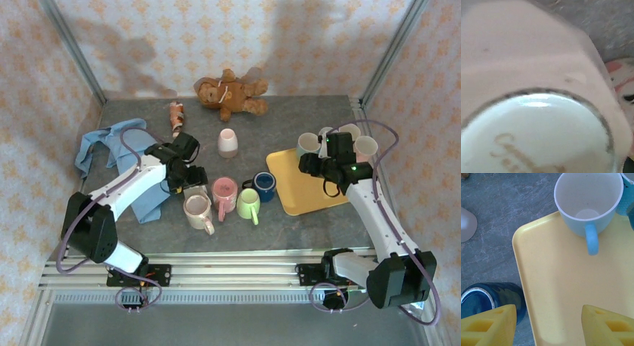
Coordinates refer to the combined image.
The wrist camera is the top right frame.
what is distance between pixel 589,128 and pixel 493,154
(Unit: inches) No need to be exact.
1 inch

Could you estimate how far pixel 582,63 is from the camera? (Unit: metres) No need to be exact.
0.08 metres

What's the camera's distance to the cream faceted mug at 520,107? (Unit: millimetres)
69 millimetres

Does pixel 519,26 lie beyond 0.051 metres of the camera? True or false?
true

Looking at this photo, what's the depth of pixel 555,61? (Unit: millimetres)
75 millimetres

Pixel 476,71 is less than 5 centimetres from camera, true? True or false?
false

